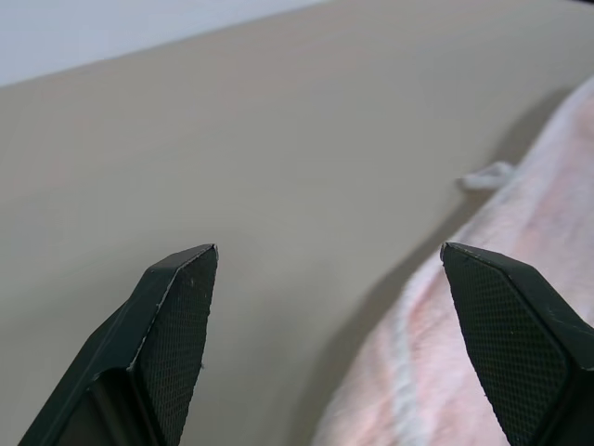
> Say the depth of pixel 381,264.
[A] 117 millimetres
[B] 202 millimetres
B
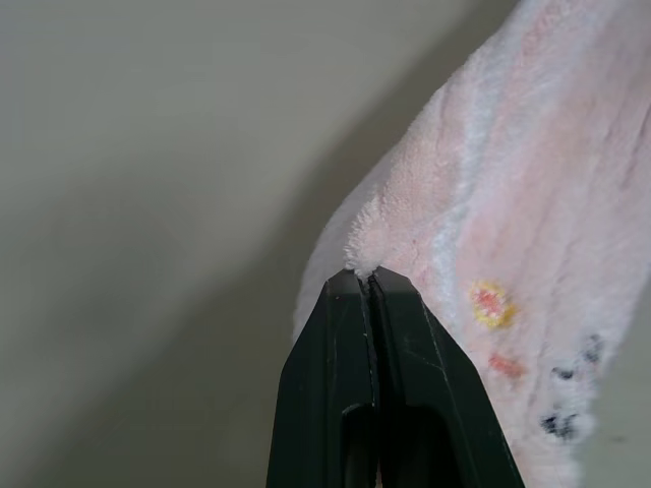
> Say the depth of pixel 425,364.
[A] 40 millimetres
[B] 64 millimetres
B
